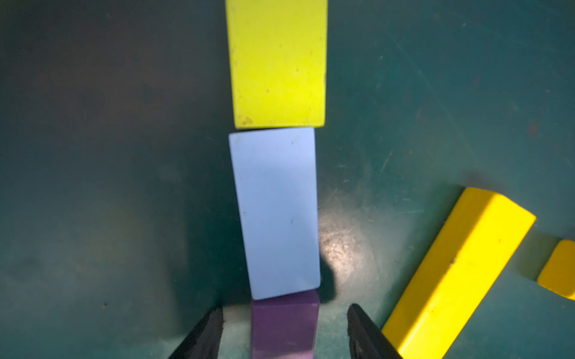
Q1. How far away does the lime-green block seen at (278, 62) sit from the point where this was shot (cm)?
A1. 6 centimetres

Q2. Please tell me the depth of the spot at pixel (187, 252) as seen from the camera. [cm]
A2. 9 centimetres

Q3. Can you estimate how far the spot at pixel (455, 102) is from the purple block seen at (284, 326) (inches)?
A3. 5 inches

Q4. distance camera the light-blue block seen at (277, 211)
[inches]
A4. 3 inches

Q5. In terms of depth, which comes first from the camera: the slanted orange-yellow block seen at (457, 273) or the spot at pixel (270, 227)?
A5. the spot at pixel (270, 227)

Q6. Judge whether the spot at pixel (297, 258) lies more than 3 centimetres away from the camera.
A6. yes

